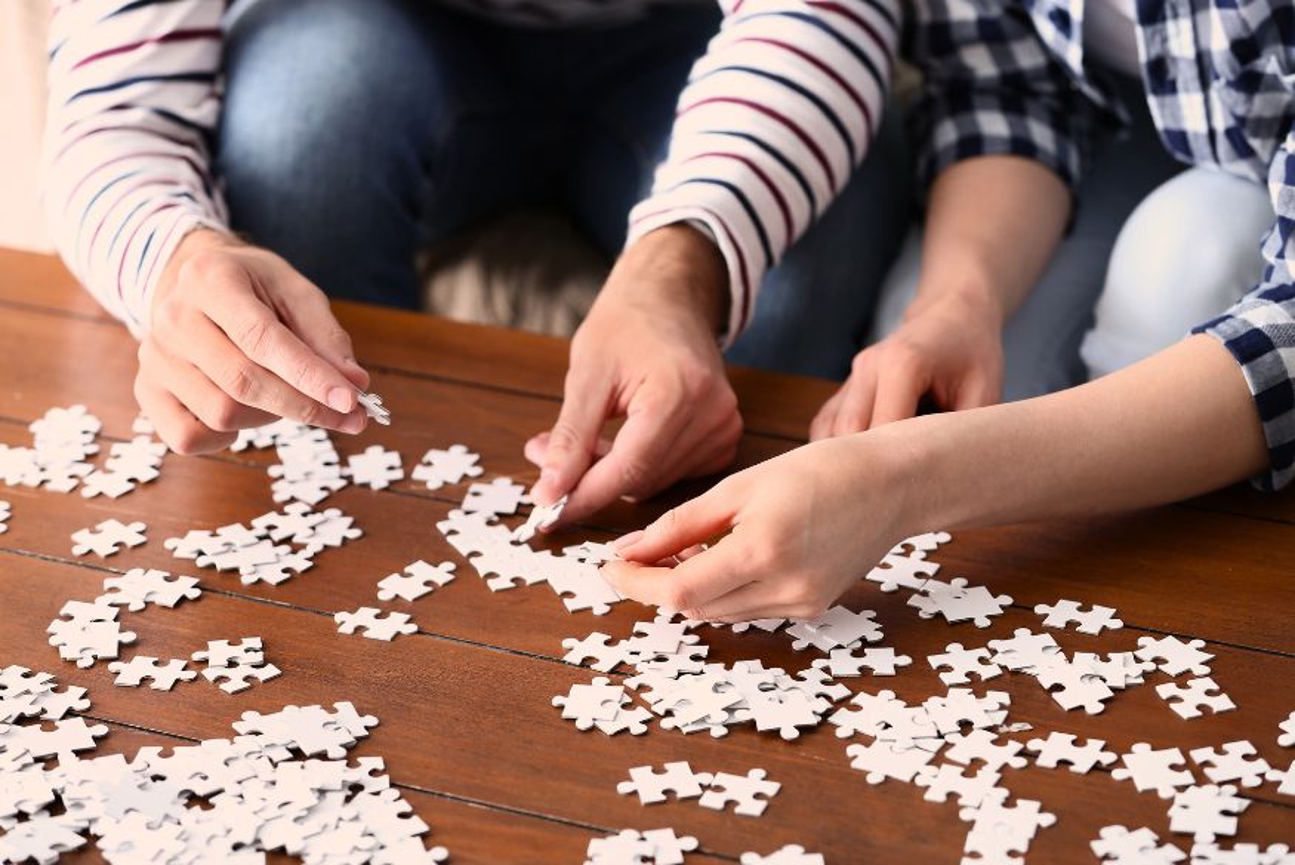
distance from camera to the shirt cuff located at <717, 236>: 1.36 meters
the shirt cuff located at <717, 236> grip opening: 0.09 meters
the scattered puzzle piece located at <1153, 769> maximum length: 0.04 meters
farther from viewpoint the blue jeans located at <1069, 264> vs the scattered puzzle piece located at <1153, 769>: the blue jeans
